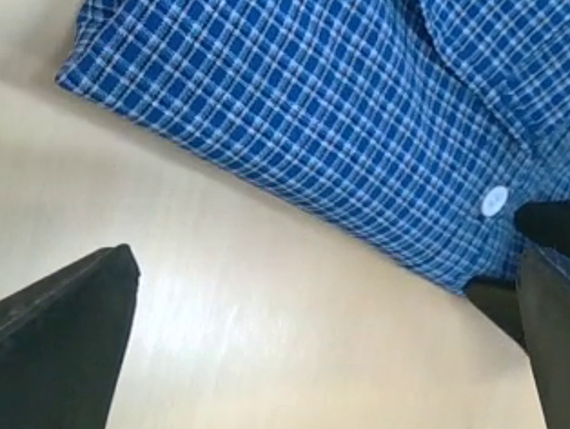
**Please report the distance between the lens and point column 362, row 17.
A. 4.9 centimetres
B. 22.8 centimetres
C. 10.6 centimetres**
B

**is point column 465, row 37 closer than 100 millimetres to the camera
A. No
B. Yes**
A

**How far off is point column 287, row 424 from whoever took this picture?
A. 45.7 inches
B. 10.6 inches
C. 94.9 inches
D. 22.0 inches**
B

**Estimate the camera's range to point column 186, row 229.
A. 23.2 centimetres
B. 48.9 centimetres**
A

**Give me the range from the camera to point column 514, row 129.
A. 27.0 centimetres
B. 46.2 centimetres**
A

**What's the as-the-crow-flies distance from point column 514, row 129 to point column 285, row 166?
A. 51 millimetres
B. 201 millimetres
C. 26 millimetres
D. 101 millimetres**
D

